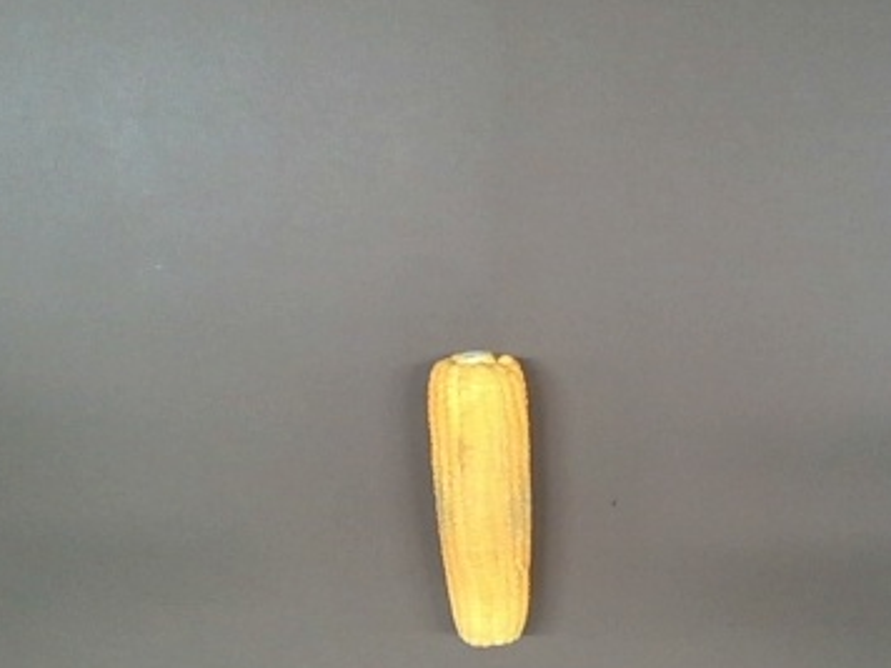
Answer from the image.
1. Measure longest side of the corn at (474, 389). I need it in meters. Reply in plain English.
In real life, the corn at (474, 389) is about 0.16 m long.
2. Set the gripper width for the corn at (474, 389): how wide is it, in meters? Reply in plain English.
The width of the corn at (474, 389) is 0.05 m.
